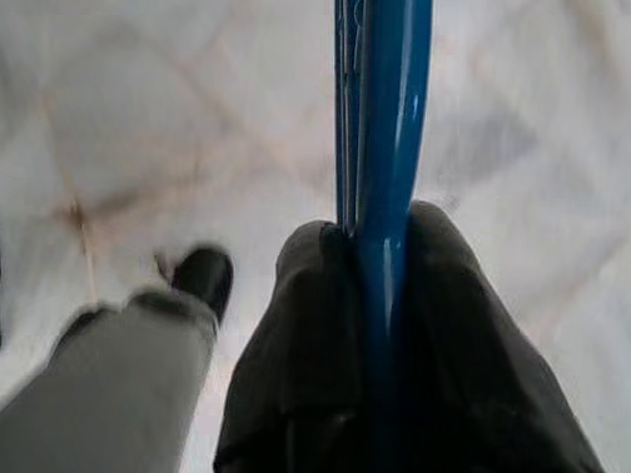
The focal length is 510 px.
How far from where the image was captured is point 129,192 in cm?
60.9

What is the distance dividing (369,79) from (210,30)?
599mm

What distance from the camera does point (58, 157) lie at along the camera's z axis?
1.961ft

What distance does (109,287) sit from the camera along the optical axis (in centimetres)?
61.7

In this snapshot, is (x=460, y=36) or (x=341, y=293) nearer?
(x=341, y=293)

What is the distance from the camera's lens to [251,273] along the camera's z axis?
631 mm

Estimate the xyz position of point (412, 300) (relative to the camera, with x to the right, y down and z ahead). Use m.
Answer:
(0.013, 0.009, 0.069)

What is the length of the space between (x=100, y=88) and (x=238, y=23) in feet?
0.601

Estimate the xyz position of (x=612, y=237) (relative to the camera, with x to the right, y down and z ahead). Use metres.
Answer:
(0.398, 0.000, 0.687)

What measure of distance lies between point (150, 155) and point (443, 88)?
1.227 ft

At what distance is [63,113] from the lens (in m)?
0.594

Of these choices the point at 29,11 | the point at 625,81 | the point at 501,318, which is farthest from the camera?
the point at 625,81

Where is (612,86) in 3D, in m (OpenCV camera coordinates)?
(0.391, -0.197, 0.671)

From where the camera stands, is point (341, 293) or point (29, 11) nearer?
point (341, 293)

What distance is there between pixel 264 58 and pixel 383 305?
0.595m

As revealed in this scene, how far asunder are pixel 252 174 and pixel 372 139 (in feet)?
1.852

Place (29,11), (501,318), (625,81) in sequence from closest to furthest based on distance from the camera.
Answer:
(501,318) → (29,11) → (625,81)

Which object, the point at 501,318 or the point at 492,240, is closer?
the point at 501,318

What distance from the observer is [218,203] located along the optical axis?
620mm

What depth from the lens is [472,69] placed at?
0.644 m

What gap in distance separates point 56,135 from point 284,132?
0.274 meters

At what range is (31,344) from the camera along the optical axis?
61.4 cm

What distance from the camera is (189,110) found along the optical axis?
1.997ft
